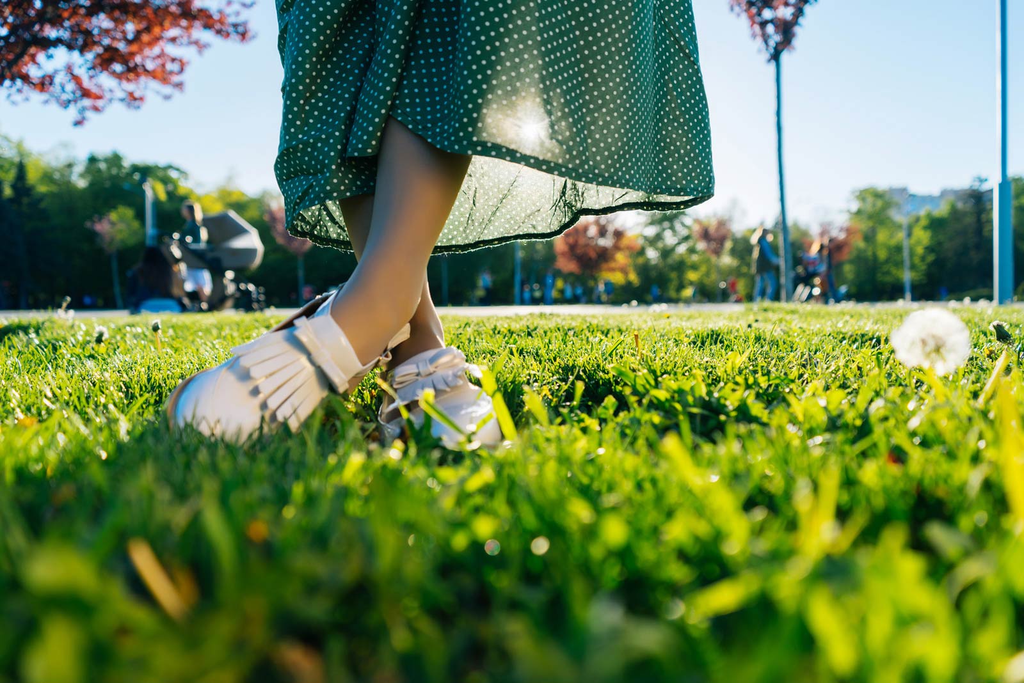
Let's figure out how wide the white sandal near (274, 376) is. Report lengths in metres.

0.074 meters.

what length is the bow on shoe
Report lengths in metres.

0.075 meters.

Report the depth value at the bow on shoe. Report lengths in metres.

0.777 meters.

